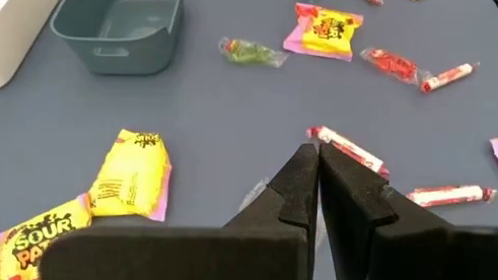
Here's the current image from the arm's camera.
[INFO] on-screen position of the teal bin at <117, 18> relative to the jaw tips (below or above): above
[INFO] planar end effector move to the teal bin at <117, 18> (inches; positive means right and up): (-8, 1)
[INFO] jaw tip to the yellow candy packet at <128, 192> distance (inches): 8
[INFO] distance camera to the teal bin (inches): 15
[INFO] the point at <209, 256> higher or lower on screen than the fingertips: lower
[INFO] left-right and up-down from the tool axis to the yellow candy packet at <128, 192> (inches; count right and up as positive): (-5, -4)
